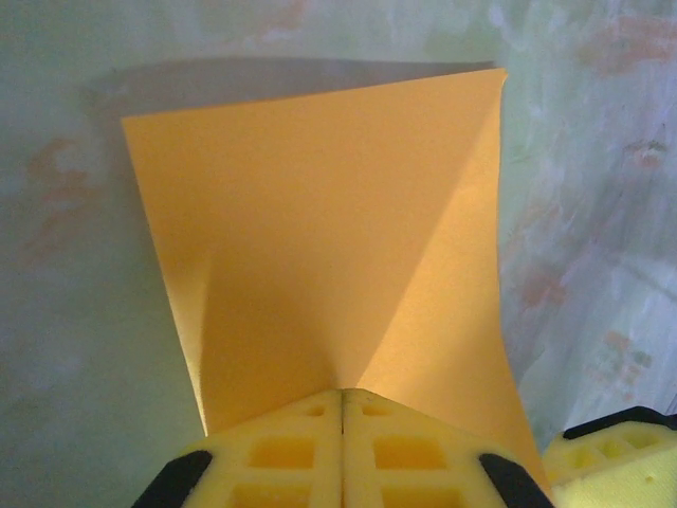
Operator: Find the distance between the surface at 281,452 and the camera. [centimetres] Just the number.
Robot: 7.2
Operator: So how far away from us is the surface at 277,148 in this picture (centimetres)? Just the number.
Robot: 7.1
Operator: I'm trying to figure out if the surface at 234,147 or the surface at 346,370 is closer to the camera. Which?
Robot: surface at 234,147
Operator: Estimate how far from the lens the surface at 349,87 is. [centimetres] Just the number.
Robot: 8.0
